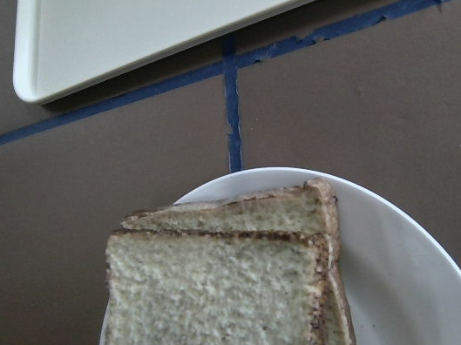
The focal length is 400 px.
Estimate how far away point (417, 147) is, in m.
0.205
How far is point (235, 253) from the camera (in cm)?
17.4
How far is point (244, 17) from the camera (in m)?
0.251
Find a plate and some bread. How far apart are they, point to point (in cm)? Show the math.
Plate: pixel (426, 338), depth ≈ 16.9 cm
Bread: pixel (207, 307), depth ≈ 17.4 cm
Offset in the image plane ≈ 9.3 cm
Depth offset = 17.4 - 16.9 = 0.5 cm
Distance = √(offset in the image plane² + depth offset²) = √(9.3² + 0.5²) = 9.3 cm
